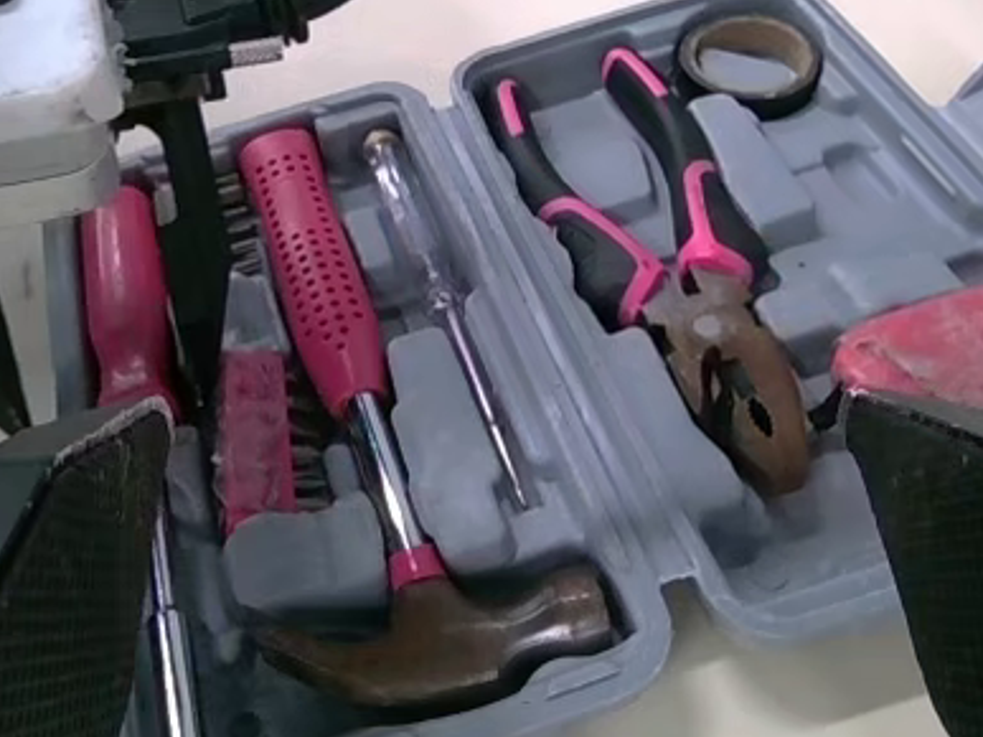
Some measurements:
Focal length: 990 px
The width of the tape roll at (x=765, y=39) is 4.3 cm.
